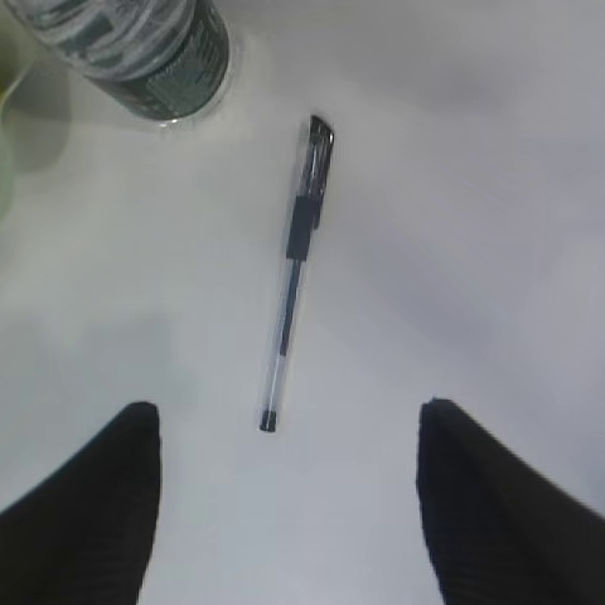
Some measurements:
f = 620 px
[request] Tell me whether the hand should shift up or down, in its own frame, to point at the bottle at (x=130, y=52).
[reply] Up
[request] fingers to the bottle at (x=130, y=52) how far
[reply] Roughly 6.0 inches
